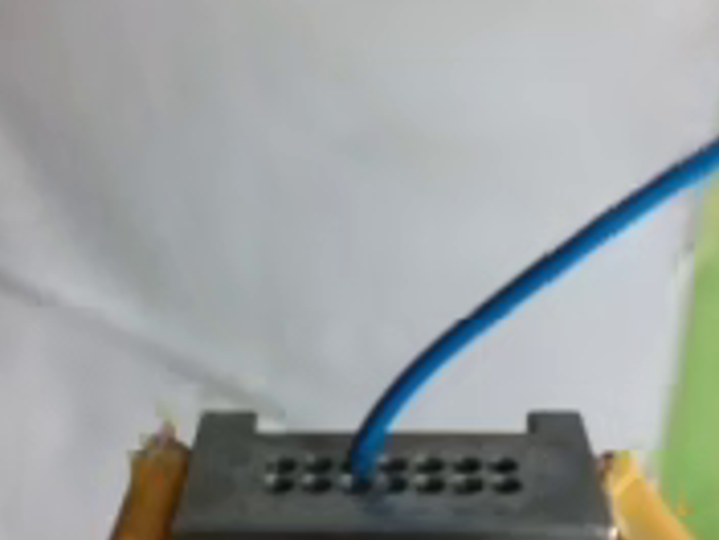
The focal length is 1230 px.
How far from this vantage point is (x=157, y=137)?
47.3cm

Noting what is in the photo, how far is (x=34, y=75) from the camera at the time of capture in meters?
0.499

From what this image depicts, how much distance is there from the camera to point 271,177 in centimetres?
44.9

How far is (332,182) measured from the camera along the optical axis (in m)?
0.434

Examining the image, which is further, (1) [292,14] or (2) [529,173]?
(1) [292,14]

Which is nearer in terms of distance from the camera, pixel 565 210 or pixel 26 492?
pixel 565 210

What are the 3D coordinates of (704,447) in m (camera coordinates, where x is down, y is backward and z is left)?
(0.056, -0.383, -0.108)

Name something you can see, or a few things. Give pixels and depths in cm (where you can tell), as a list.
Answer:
- grey metal connector (394, 488)
- white sheet (320, 165): 43.5 cm

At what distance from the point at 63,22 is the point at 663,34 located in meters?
0.239

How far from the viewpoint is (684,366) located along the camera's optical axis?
37.9 centimetres

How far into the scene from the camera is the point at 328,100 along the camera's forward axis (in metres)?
0.425

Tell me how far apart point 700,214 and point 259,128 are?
0.163 metres

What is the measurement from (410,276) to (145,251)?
12.6 cm

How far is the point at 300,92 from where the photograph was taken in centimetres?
43.1

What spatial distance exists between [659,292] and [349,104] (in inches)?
4.84

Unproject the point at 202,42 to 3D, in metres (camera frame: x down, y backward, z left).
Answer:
(-0.082, -0.448, 0.057)

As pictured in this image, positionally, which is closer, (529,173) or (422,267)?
(529,173)

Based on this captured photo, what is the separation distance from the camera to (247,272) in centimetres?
47.0
